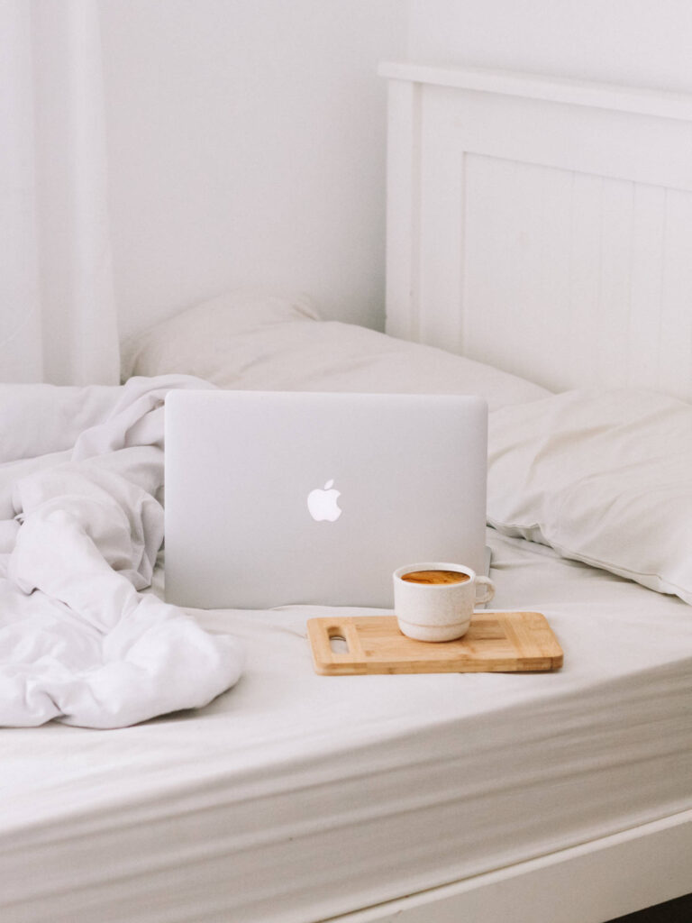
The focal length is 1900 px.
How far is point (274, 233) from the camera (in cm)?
326.6
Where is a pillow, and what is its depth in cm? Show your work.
Location: (308, 355)
Endpoints: (139, 337), (548, 392)
Span in the image = √((548 − 139)² + (392 − 337)²) = 413 px
Actual span ≈ 63.7 cm
Depth = focal length × actual span / span in the image = 1900 × 63.7 / 413 = 293.1 cm
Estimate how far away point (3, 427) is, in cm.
253.2
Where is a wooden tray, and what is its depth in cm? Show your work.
Location: (431, 657)
Endpoints: (313, 646), (559, 644)
Span in the image = √((559 − 313)² + (646 − 644)²) = 246 px
Actual span ≈ 25.3 cm
Depth = focal length × actual span / span in the image = 1900 × 25.3 / 246 = 195.4 cm
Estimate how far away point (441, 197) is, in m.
3.08
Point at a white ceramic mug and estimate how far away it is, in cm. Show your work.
Location: (438, 602)
Endpoints: (394, 611), (494, 589)
Span in the image = √((494 − 394)² + (611 − 589)²) = 102 px
Actual span ≈ 10.4 cm
Depth = focal length × actual span / span in the image = 1900 × 10.4 / 102 = 193.7 cm
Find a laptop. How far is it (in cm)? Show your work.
Location: (317, 495)
Endpoints: (165, 511), (484, 472)
Span in the image = √((484 − 165)² + (511 − 472)²) = 321 px
Actual span ≈ 34.8 cm
Depth = focal length × actual span / span in the image = 1900 × 34.8 / 321 = 206.0 cm
